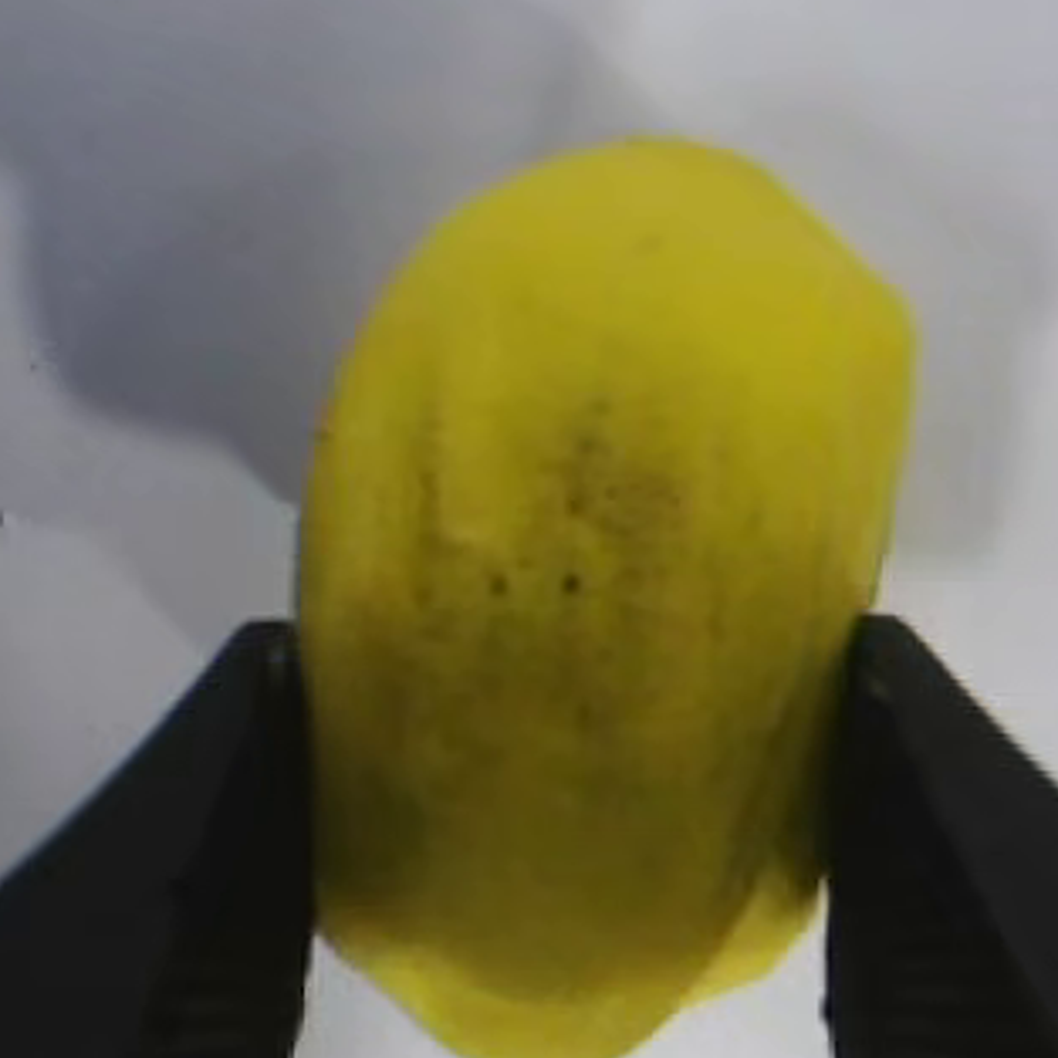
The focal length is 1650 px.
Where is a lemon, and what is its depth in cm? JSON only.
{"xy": [613, 437], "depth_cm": 10.2}
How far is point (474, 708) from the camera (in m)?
0.104
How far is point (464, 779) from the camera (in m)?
0.105
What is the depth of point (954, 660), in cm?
14.9
